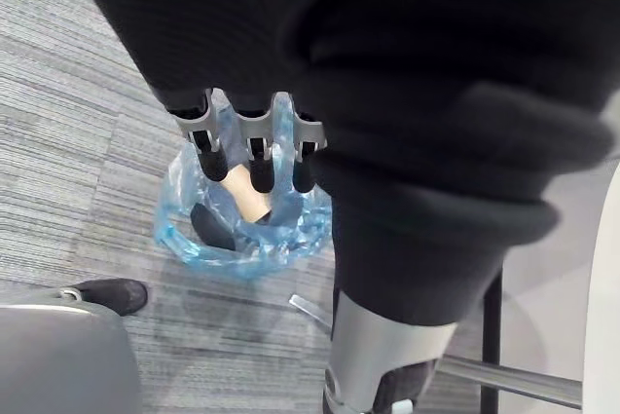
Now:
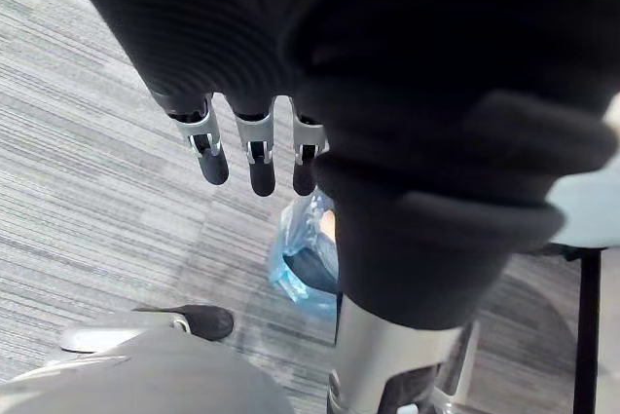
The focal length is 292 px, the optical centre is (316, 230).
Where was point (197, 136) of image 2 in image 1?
on the gripper
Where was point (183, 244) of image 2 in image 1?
[74, 213]
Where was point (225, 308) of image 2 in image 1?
[135, 279]
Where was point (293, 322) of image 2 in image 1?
[217, 286]
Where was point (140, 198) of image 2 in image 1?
[10, 162]
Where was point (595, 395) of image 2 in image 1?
[501, 319]
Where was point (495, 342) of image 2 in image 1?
hidden
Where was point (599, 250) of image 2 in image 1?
hidden
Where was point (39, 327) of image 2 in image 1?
out of view
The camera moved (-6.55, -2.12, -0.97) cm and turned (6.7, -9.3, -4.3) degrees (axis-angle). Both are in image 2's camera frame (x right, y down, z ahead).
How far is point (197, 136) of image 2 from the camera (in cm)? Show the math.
Match in image 1: it moves with the camera, so can't triangulate
Estimated depth ≈ 13.8 cm
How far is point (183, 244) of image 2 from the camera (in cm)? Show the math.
Match in image 1: (74, 213)
Lens distortion: small
Without the rotation = (74, 213) rotated by (-6.7, 9.3, 4.3) degrees = (146, 233)
Shift in x = 146 − 183 = -37 px
Pixels from centre = 146 − 316 = -170 px
Depth = (focal length × move right − pixels from centre × move ahead) ÷ shift = (292 × (-6.55) − (-170) × (-0.97)) ÷ (-37) = (-1912.6 − 164.9) ÷ (-37) = -2077.5 ÷ (-37) = 56.1 cm
